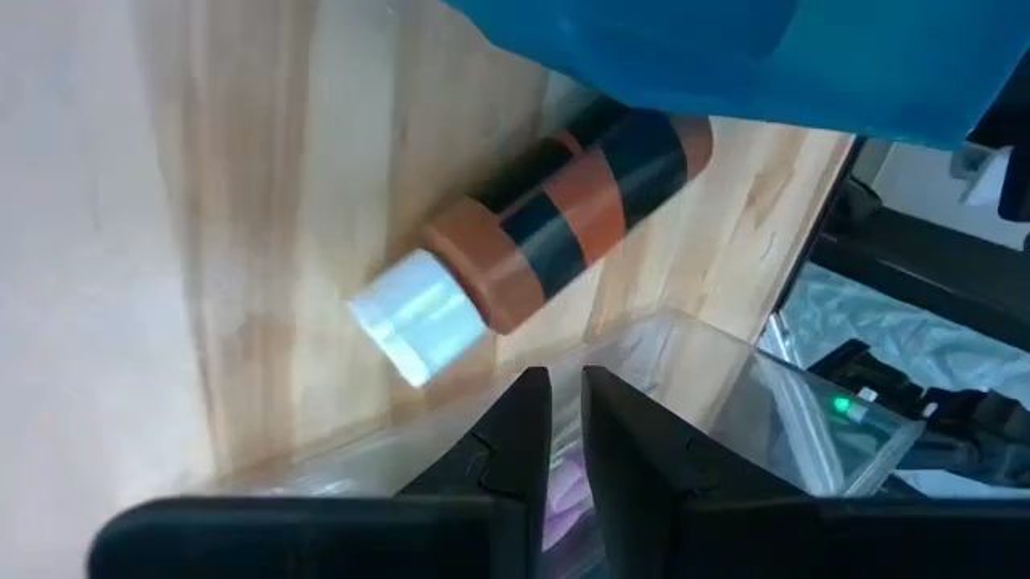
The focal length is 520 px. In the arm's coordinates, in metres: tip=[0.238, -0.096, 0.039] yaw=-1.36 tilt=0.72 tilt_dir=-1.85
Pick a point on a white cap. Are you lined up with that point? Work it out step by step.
White cap: at (416, 314)
Going straight down, the gripper lands at: (506, 332)
Error right in the image: about -0.017 m
Error up in the image: about 0.008 m
Image right, in the arm's axes = (cos(yaw), sin(yaw)) = (cos(-1.36), sin(-1.36)) = (0.209, -0.978)
Image up, in the arm's axes = (-sin(yaw), cos(yaw)) = (0.978, 0.209)
Move = error right * image right + error up * image up = -0.017 * (0.209, -0.978) + 0.008 * (0.978, 0.209) = (0.004, 0.018) m
Target = tip + move = (0.238, -0.096) + (0.004, 0.018) = (0.242, -0.078) m
Length of the move = sqrt(0.004^2 + 0.018^2) = 0.018 m
Lined up (within 0.02 m)? 0.018 < 0.02, so yes
